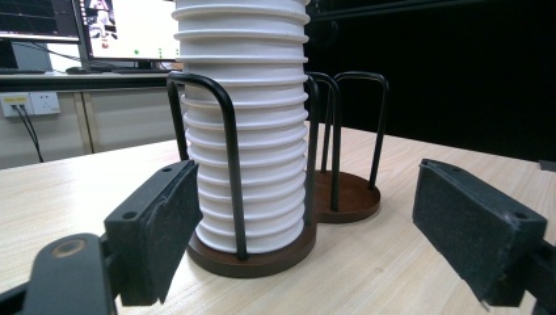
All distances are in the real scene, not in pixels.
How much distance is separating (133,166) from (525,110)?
2.621ft

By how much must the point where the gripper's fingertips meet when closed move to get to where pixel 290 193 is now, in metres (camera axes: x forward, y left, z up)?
(0.082, 0.001, -0.017)

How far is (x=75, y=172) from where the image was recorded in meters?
0.368

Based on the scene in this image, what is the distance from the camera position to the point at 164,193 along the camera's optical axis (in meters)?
0.078

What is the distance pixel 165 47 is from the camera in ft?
5.476

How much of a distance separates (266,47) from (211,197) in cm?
10.0

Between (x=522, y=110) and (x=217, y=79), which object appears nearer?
(x=217, y=79)

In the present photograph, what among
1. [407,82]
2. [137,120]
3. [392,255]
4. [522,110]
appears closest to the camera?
[392,255]

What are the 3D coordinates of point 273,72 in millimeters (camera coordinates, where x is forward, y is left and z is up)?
(164, 3, 49)

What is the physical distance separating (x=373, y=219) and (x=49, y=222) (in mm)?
294

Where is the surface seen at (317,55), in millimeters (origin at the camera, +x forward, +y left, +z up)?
(1335, -186, 478)

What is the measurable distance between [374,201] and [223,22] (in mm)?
210

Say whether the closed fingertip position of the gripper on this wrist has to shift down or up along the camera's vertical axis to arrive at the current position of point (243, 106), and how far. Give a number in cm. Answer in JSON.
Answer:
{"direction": "up", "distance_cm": 3.6}

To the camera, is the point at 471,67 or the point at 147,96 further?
the point at 147,96

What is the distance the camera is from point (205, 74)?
0.162m

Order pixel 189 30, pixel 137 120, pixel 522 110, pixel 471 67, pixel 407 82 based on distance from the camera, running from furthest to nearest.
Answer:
1. pixel 137 120
2. pixel 407 82
3. pixel 471 67
4. pixel 522 110
5. pixel 189 30

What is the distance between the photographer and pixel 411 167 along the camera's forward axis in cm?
40.6

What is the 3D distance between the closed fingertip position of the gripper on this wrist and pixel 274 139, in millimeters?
66

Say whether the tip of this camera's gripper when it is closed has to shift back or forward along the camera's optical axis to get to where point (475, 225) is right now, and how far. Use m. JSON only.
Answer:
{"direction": "back", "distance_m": 0.044}

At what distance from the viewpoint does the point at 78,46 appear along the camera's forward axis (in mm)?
1461

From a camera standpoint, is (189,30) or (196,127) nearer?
(189,30)

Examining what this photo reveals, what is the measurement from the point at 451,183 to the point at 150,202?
0.266ft

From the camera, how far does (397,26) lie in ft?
2.931

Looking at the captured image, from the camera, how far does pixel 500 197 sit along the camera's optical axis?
70 millimetres

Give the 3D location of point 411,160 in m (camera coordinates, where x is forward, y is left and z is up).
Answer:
(0.430, -0.201, -0.005)

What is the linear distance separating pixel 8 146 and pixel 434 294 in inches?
58.04

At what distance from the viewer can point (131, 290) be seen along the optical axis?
68 millimetres
